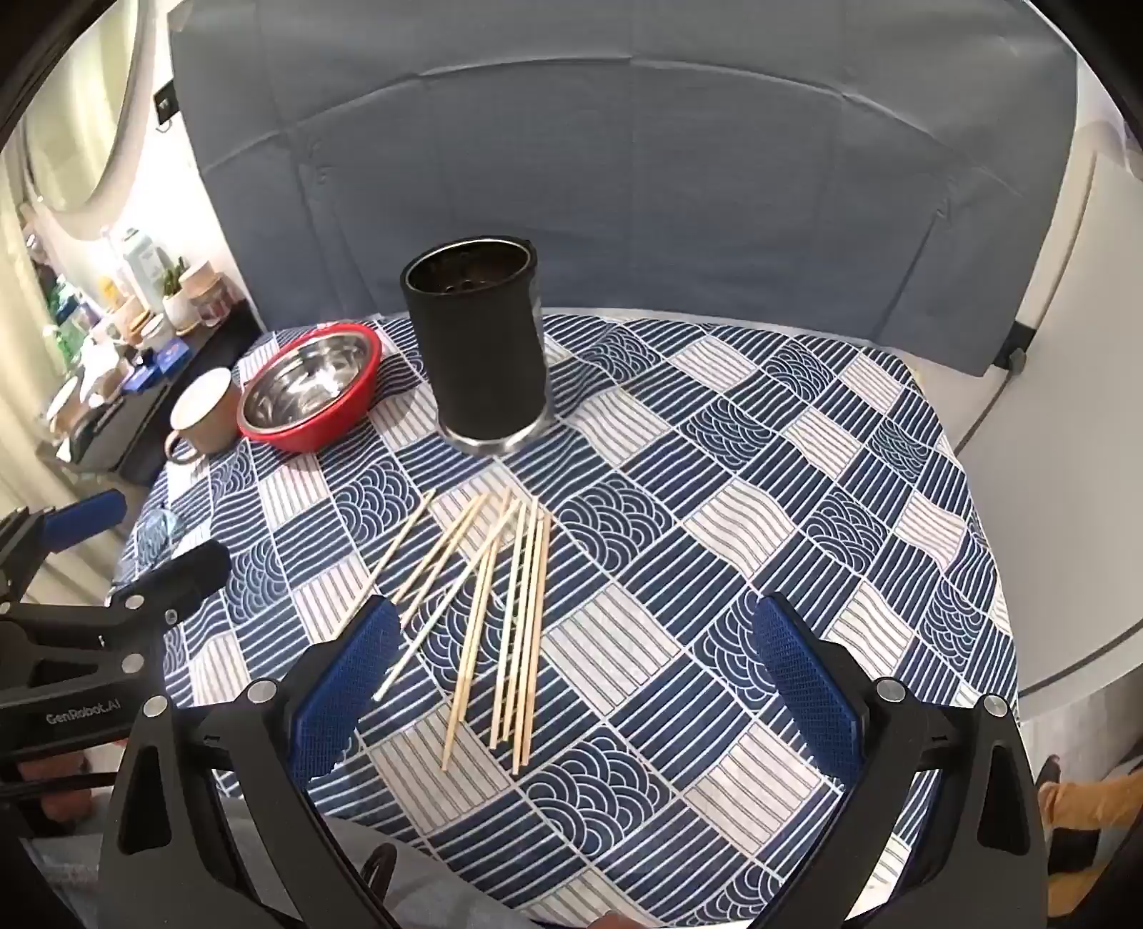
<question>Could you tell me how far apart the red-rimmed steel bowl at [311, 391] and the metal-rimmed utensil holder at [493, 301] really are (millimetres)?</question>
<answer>292 millimetres</answer>
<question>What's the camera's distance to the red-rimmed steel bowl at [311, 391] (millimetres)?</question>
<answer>440 millimetres</answer>
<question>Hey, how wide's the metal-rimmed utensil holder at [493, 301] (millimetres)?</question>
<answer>97 millimetres</answer>
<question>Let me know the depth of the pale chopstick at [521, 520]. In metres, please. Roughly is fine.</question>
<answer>0.35 metres</answer>
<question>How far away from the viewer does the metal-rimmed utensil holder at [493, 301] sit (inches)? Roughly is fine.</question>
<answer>11 inches</answer>
